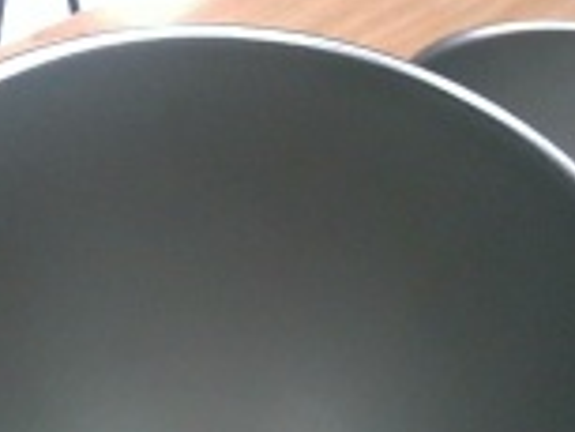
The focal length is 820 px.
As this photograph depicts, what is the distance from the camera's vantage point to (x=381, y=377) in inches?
4.27

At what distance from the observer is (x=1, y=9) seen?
1362 mm

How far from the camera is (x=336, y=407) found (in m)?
0.11

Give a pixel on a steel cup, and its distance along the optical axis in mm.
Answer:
(227, 358), 118 mm

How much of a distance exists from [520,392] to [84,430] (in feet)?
0.19

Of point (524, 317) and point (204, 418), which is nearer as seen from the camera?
point (524, 317)

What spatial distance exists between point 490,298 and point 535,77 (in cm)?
9.7

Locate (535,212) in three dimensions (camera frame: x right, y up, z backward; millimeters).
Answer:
(25, 1, -94)

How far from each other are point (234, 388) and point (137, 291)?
21mm

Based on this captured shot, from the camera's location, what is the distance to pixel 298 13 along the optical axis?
16.93 inches

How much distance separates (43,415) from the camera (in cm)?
10.6

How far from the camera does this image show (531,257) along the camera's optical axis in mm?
94

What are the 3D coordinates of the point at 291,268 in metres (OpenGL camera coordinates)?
(0.000, -0.007, -0.112)

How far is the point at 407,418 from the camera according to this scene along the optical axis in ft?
0.35

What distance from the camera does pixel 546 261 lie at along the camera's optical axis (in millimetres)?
93
